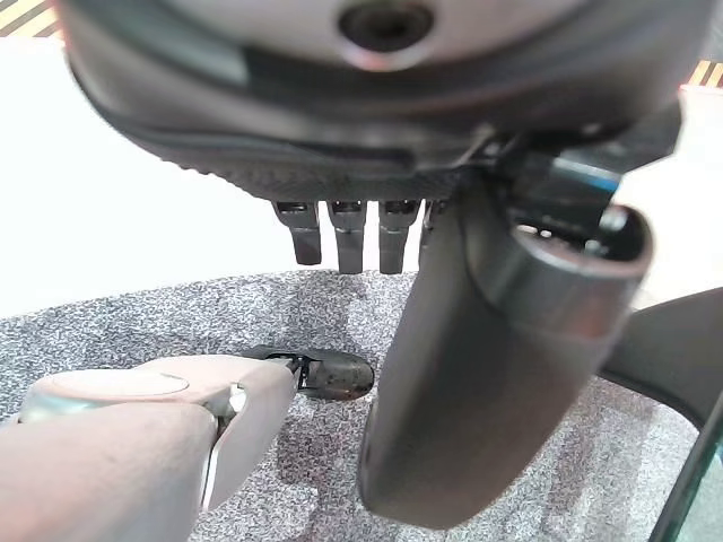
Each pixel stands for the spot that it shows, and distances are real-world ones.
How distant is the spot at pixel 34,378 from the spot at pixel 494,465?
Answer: 568 millimetres
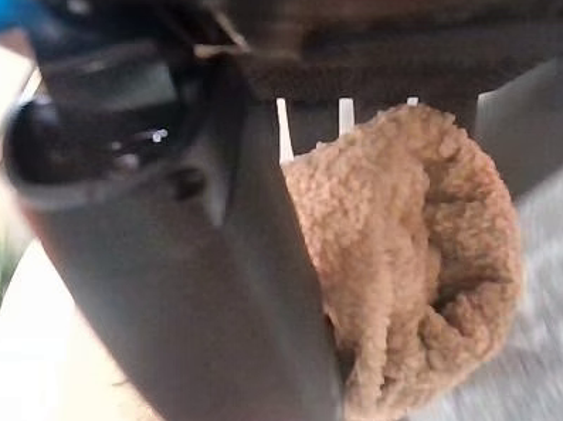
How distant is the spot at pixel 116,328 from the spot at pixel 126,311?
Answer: 4 millimetres
